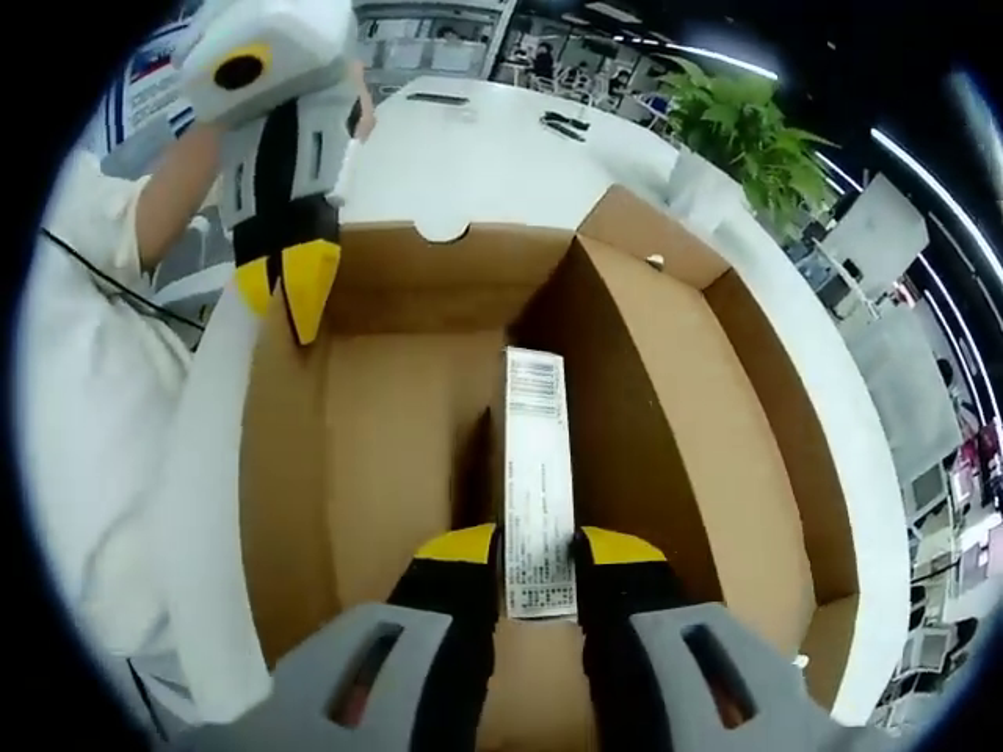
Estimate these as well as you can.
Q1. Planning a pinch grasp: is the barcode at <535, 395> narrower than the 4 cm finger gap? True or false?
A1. true

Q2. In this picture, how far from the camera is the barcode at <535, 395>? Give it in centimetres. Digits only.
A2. 14.2

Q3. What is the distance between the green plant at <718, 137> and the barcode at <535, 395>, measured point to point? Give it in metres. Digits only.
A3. 0.548

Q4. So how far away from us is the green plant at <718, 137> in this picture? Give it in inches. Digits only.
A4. 14.0

